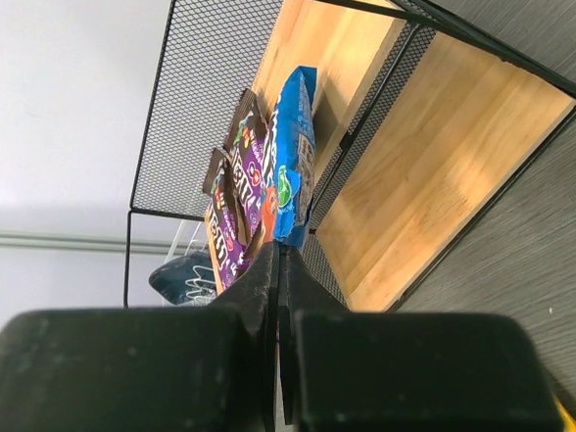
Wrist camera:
Question: Looking from the camera, how much further away is the point at (138, 42) than the point at (333, 159)?
Answer: 28.0cm

Question: Would the point at (218, 281) be more than 70cm from the camera in this shot?
Answer: No

Question: Work out how far the point at (14, 17) is from the point at (138, 42).
Answer: 14.2cm

Question: I'm checking: the point at (341, 348) further than 2cm from the camera?
Answer: Yes

Question: How far away from the viewer does the point at (136, 220) sit?
Answer: 87.4cm

Question: The point at (44, 200) — depth?
Answer: 76.3cm

Question: Let me know the depth of the point at (14, 17).
Answer: 45.9cm

Question: The point at (136, 220) and the point at (333, 159): distance?
Answer: 74.6cm

